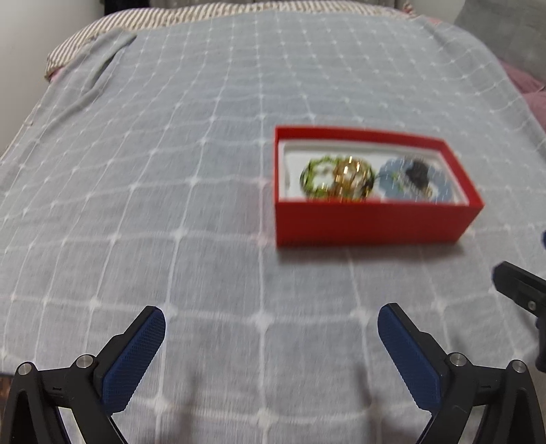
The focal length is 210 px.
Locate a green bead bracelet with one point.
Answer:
[312, 176]

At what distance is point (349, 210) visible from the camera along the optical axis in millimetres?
161

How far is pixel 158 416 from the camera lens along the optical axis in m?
0.112

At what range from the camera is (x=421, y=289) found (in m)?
0.167

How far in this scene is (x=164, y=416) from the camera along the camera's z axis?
0.113 meters

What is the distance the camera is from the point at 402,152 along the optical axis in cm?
20.6

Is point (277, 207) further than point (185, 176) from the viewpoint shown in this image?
No

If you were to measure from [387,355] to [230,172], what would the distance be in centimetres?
21.7

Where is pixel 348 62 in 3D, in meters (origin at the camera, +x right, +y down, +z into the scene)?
(0.178, -0.393, 0.474)

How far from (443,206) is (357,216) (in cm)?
7.1

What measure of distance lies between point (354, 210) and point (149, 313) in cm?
13.6

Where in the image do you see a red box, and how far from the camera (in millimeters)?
[371,222], 170 millimeters

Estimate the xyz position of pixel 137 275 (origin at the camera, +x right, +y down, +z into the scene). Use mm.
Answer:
(-110, 37, 179)

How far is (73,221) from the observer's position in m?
0.212

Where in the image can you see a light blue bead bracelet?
(440, 188)

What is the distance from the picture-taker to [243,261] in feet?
0.621

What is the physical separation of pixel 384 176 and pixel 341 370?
151 millimetres

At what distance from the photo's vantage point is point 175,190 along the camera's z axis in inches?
9.33

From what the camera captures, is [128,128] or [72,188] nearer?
[72,188]
